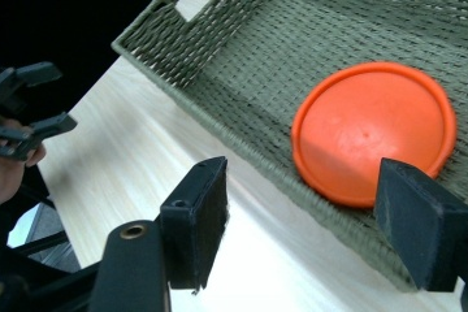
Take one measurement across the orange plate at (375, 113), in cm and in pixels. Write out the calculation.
Actual size ~ 14.7 cm
Edge pixels: (296, 167), (445, 96)
Apparent size = sqrt((445 - 296)**2 + (167 - 96)**2) = 165 px
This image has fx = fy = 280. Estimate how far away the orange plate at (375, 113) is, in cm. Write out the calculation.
Depth = focal length * actual size / apparent size = 280 * 14.7 / 165 = 24.9 cm
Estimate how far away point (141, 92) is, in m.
0.481
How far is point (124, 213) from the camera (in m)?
0.384
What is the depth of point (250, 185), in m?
0.322
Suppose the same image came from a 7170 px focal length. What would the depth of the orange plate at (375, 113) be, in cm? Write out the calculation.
Depth = focal length * actual size / apparent size = 7170 * 14.7 / 165 = 638.8 cm
